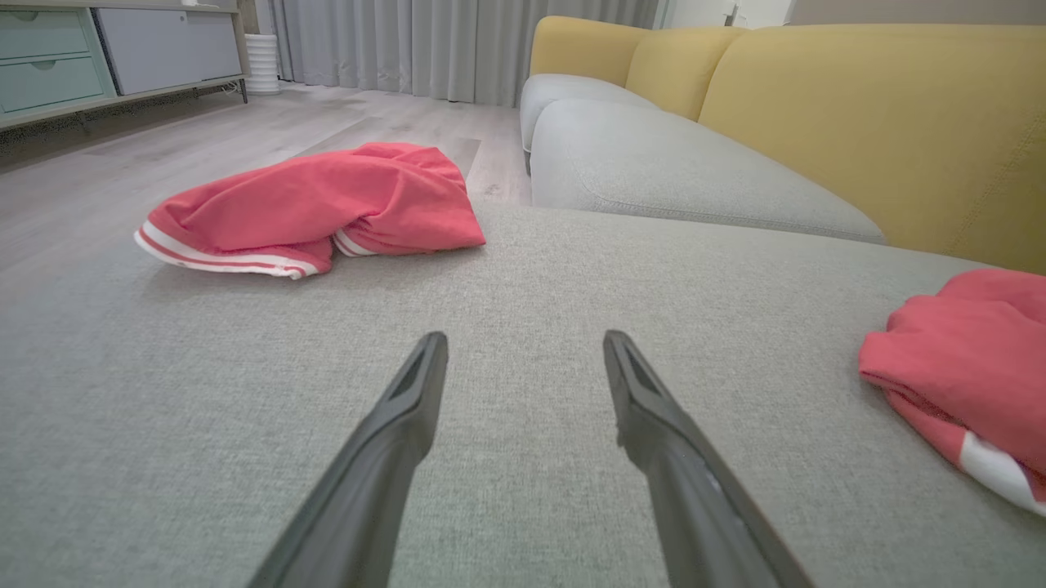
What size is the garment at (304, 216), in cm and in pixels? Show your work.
Actual size ≈ 20.7 cm
Edges: (140, 246), (465, 187)
Size in the image = √((465 - 140)² + (246 - 187)²) = 330 px
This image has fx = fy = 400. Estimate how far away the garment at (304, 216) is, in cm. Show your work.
Distance = focal length × actual size / size in the image = 400 × 20.7 / 330 = 25.1 cm
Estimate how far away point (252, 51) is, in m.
2.463
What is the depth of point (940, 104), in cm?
62.9
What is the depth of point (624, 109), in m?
1.275
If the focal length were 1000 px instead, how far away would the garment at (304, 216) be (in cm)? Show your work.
Distance = focal length × actual size / size in the image = 1000 × 20.7 / 330 = 62.7 cm
